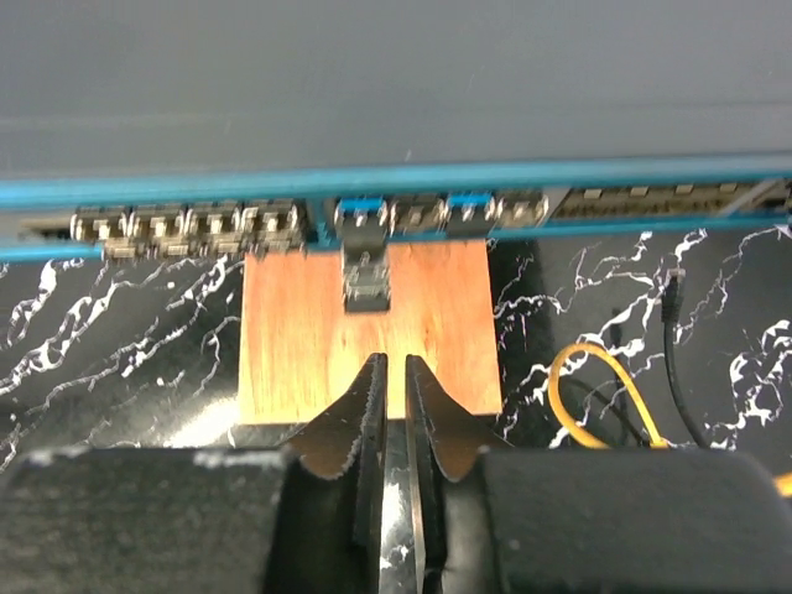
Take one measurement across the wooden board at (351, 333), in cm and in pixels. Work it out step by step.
Real size ~ 22.1 cm
Opposite edges: (242, 339), (494, 326)
Size in pixels = sqrt((494 - 242)**2 + (339 - 326)**2) = 252 px
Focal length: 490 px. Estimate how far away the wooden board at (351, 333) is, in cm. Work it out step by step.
Depth = focal length * real size / size in pixels = 490 * 22.1 / 252 = 43.0 cm
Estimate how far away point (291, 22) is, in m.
0.133
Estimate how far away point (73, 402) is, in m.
0.427
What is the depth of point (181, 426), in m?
0.418
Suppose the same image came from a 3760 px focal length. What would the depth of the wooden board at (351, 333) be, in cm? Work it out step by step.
Depth = focal length * real size / size in pixels = 3760 * 22.1 / 252 = 329.7 cm
